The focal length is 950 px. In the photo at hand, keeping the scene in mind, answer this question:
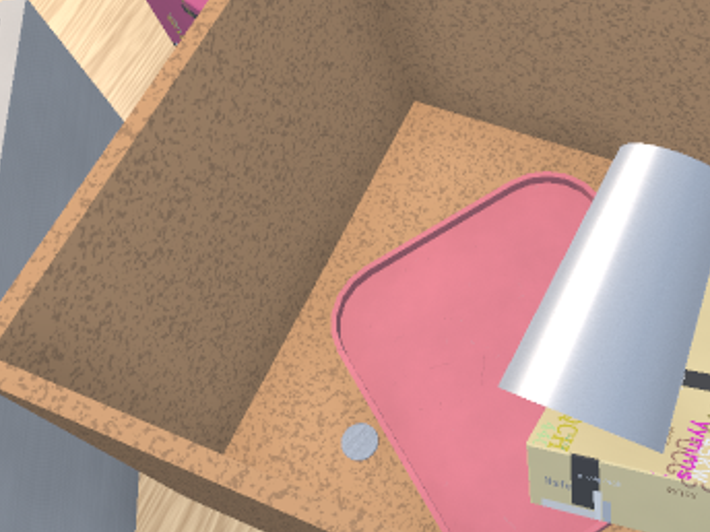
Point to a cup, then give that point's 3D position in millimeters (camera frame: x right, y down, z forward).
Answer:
(626, 297), at (104, 13, 352)

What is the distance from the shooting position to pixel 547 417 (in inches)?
16.61

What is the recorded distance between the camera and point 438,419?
547 millimetres

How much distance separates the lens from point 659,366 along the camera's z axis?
13.81 inches

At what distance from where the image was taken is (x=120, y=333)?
44.4 cm

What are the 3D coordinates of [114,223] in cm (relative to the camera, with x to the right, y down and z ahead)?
(-9.7, -1.8, 41.4)

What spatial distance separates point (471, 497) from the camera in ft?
1.717

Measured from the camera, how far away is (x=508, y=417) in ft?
1.763

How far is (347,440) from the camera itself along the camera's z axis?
21.89 inches

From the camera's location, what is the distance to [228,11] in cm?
43.2

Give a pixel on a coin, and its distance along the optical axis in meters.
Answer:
(360, 442), 0.554 meters

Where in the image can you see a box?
[700, 434]
